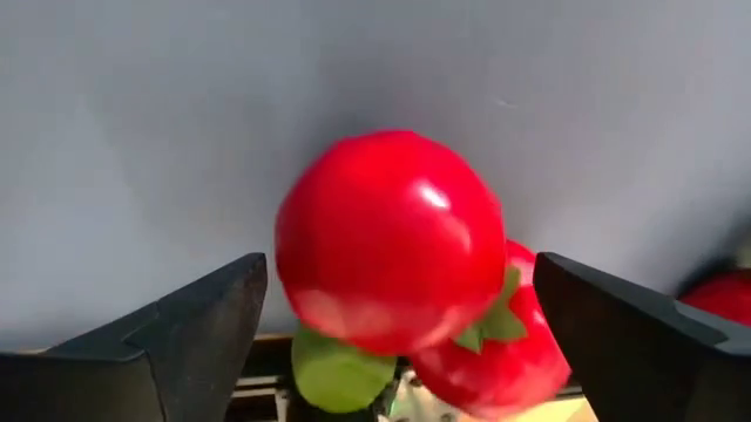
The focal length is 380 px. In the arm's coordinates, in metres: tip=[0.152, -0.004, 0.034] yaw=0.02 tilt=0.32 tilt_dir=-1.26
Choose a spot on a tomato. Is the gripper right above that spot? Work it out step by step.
Tomato: at (393, 239)
Spot straight below the gripper: (411, 276)
Offset right in the image ≈ -0.006 m
Offset up in the image ≈ 0.013 m
Image right, in the arm's axes = (cos(yaw), sin(yaw)) = (cos(0.02), sin(0.02)) = (1.000, 0.020)
Image up, in the arm's axes = (-sin(yaw), cos(yaw)) = (-0.020, 1.000)
Move = offset right × image right + offset up × image up = -0.006 × (1.000, 0.020) + 0.013 × (-0.020, 1.000) = (-0.006, 0.013) m
Target = tip + move = (0.152, -0.004) + (-0.006, 0.013) = (0.146, 0.009) m
Length of the move = √((-0.006)² + 0.013²) = 0.014 m
Lined up (within 0.02 m)? 0.014 < 0.02, so yes
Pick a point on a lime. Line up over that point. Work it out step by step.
Lime: at (335, 374)
Spot straight below the gripper: (411, 276)
Offset right in the image ≈ -0.028 m
Offset up in the image ≈ -0.076 m
Image right, in the arm's axes = (cos(yaw), sin(yaw)) = (cos(0.02), sin(0.02)) = (1.000, 0.020)
Image up, in the arm's axes = (-sin(yaw), cos(yaw)) = (-0.020, 1.000)
Move = offset right × image right + offset up × image up = -0.028 × (1.000, 0.020) + (-0.076) × (-0.020, 1.000) = (-0.026, -0.077) m
Target = tip + move = (0.152, -0.004) + (-0.026, -0.077) = (0.126, -0.081) m
Length of the move = √((-0.026)² + (-0.077)²) = 0.081 m
Lined up before moving (within 0.02 m)? 0.081 ≥ 0.02, so no
